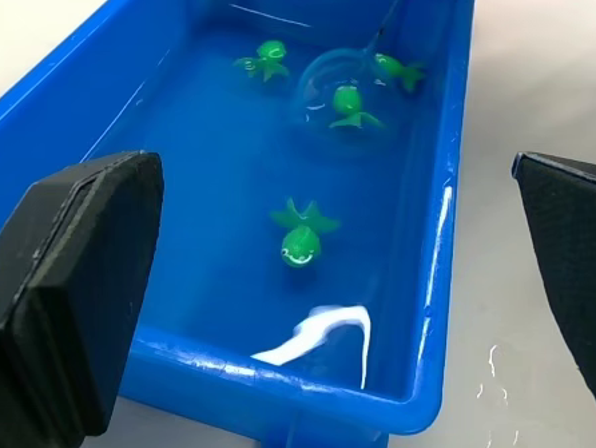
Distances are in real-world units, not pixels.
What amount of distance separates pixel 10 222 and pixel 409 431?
12.7 cm

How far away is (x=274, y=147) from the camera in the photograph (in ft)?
0.986

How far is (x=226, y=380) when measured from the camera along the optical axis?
160 mm

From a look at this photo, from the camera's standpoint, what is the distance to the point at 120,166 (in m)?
0.080

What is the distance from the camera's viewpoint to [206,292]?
0.238m

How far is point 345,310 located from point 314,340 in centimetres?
2.0

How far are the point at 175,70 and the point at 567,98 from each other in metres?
0.288

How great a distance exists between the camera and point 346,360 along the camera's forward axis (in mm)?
225

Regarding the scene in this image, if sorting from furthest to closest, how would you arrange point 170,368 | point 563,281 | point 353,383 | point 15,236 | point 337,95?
point 337,95 → point 353,383 → point 170,368 → point 563,281 → point 15,236

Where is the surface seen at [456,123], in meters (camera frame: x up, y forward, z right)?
(0.045, 0.233, 0.071)

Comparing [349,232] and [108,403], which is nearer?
[108,403]

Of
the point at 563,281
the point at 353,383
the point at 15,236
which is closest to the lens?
the point at 15,236

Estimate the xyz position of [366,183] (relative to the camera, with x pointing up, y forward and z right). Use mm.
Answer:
(22, 284, 37)

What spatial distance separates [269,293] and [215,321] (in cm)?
2.7

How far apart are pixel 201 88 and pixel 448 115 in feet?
0.565

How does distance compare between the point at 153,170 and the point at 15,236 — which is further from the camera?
the point at 153,170

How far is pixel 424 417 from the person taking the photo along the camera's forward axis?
0.155 m

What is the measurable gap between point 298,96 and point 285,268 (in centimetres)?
12.8

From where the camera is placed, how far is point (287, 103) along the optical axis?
32.7cm

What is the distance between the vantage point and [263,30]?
1.185ft

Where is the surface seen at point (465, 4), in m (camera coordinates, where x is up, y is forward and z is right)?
(0.125, 0.292, 0.096)

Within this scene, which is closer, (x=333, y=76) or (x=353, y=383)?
(x=353, y=383)

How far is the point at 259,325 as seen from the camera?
0.231m
